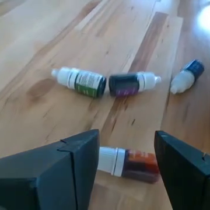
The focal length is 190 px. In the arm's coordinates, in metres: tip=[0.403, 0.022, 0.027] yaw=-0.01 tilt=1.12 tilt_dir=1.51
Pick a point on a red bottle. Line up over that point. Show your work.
Red bottle: at (129, 162)
Where the gripper would land: (125, 153)
Gap right in the image: about 0.003 m
Gap up in the image: about -0.006 m
Image right, in the arm's axes = (cos(yaw), sin(yaw)) = (cos(-0.01), sin(-0.01)) = (1.000, -0.010)
Image up, in the arm's axes = (-sin(yaw), cos(yaw)) = (0.010, 1.000)
Move = gap right * image right + gap up * image up = 0.003 * (1.000, -0.010) + (-0.006) * (0.010, 1.000) = (0.003, -0.006) m
Target = tip + move = (0.403, 0.022) + (0.003, -0.006) = (0.406, 0.016) m
Length of the move = sqrt(0.003^2 + (-0.006)^2) = 0.007 m
Lined up already (within 0.02 m)? 0.007 < 0.02, so yes
